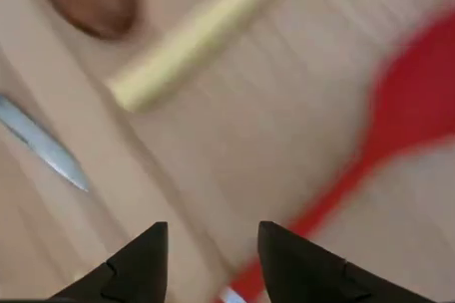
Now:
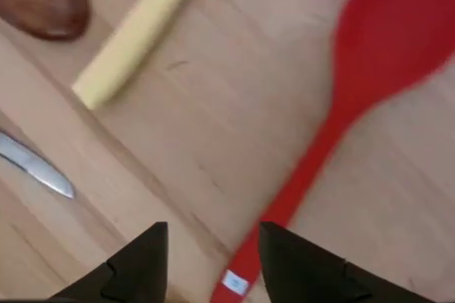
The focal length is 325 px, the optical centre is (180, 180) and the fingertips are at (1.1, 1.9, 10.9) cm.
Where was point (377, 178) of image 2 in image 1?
[391, 226]
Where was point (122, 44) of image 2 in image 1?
[172, 54]
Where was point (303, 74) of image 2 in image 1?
[339, 115]
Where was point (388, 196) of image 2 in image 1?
[398, 245]
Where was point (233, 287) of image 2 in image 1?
out of view
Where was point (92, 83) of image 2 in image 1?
[132, 84]
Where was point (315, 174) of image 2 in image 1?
[330, 210]
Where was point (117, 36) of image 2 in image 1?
[166, 45]
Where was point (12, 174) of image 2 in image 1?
[26, 156]
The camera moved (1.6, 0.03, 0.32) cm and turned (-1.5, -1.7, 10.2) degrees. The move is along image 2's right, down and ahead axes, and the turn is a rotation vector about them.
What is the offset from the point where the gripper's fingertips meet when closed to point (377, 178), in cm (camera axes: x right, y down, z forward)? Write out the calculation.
Same point in image 1: (391, 226)
Lens distortion: small
Corrected for the turn = (391, 226) rotated by (1.5, 1.7, -10.2) degrees = (409, 179)
Parallax in x = 409 - 377 = 32 px
Pixels from centre = 409 - 180 = 229 px
Depth = (focal length * move right - pixels from centre * move ahead) / parallax = (325 * 1.6 - 229 * 0.32) / 32 = (520 - 73.28) / 32 = 446.72 / 32 = 14.0 cm
Right of the camera = (x - centre x) * depth / focal length = (377 - 180) * 14.0 / 325 = 8.5 cm
Down from the camera = (y - centre y) * depth / focal length = (178 - 180) * 14.0 / 325 = -0.1 cm
From the fingertips = (right, down, depth) - fingertips = (8.5, -0.1, 14.0) - (1.1, 1.9, 10.9) = (7.4, -2.0, 3.1) cm
Between the fingers? no
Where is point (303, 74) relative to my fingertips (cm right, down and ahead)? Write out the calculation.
Same point in image 1: (339, 115)
Lens distortion: small
Corrected for the turn = (339, 115) rotated by (1.5, 1.7, -10.2) degrees = (337, 76)
Parallax in x = 337 - 303 = 34 px
Pixels from centre = 337 - 180 = 157 px
Depth = (focal length * move right - pixels from centre * move ahead) / parallax = (325 * 1.6 - 157 * 0.32) / 34 = (520 - 50.24) / 34 = 469.76 / 34 = 13.8 cm
Right of the camera = (x - centre x) * depth / focal length = (303 - 180) * 13.8 / 325 = 5.2 cm
Down from the camera = (y - centre y) * depth / focal length = (74 - 180) * 13.8 / 325 = -4.5 cm
From the fingertips = (right, down, depth) - fingertips = (5.2, -4.5, 13.8) - (1.1, 1.9, 10.9) = (4.1, -6.4, 2.9) cm
Between the fingers? no
